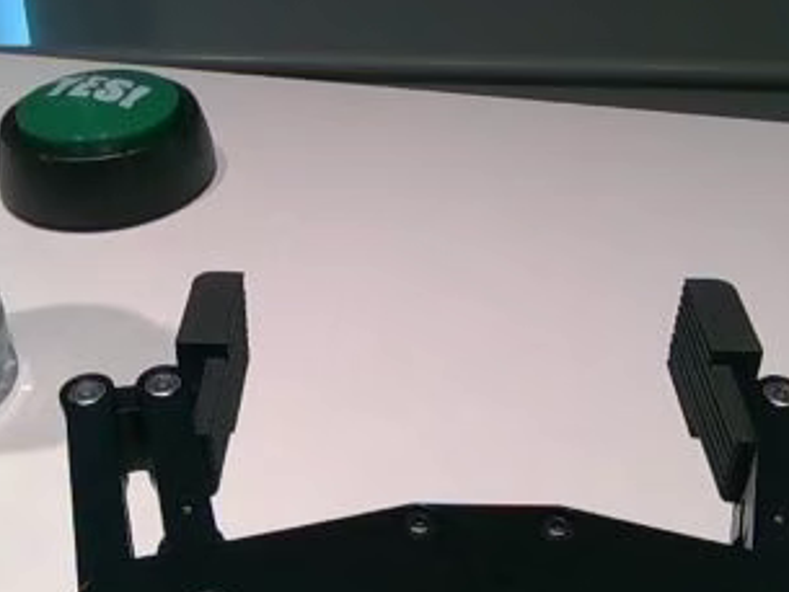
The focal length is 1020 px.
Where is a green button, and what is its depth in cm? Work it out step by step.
Pixel: (109, 109)
Opposite edges: (16, 112), (177, 112)
Size in the image = 177 - 16 = 161 px
True size ~ 6.0 cm
Distance = focal length * true size / size in the image = 1020 * 6.0 / 161 = 38.0 cm
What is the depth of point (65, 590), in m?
0.243
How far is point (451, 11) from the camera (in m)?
0.739
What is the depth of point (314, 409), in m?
0.295
